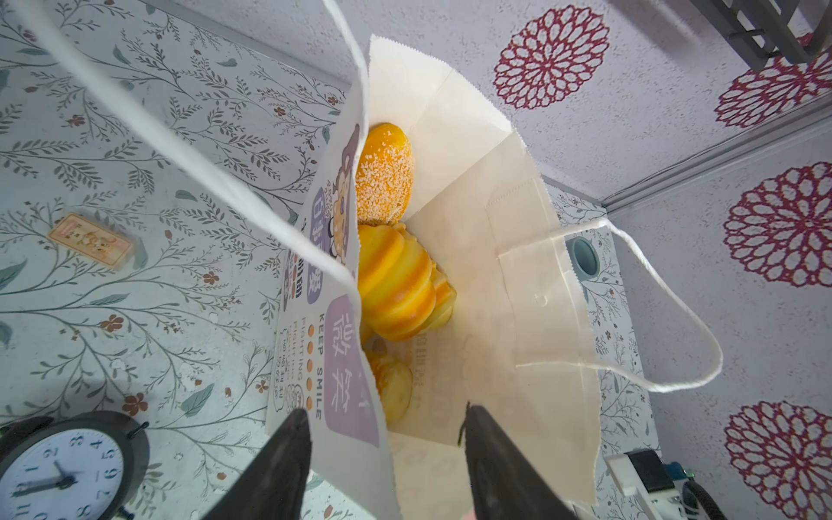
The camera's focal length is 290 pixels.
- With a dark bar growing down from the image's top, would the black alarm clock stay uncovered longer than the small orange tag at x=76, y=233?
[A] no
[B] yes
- [B]
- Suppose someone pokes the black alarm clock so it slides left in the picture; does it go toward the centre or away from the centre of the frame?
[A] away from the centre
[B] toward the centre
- [A]
